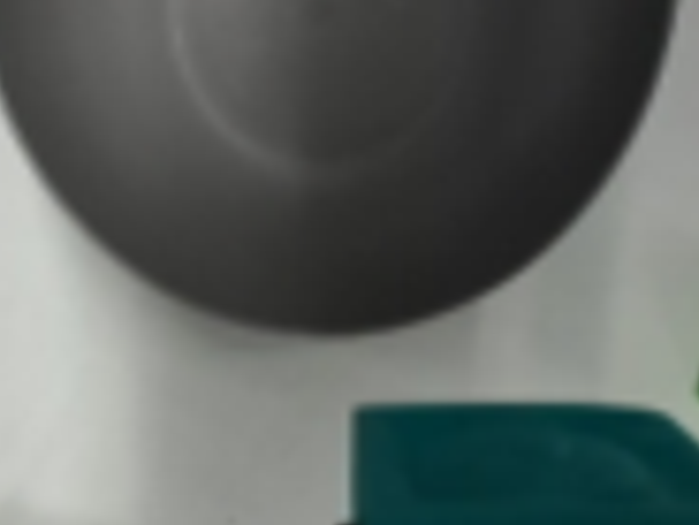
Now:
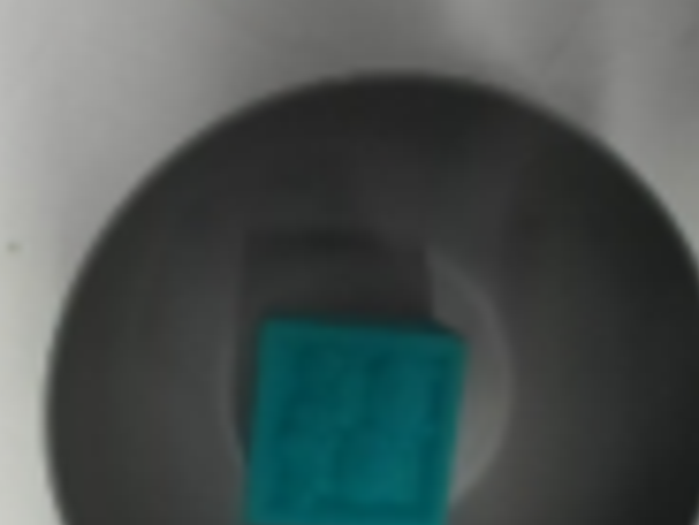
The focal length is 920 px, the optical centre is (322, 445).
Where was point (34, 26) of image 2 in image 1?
out of view
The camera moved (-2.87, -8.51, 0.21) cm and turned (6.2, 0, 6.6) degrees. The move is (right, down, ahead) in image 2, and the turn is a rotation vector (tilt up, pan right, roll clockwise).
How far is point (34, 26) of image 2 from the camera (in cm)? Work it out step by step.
In image 1: out of view, so can't triangulate
Depth ≈ 26.8 cm
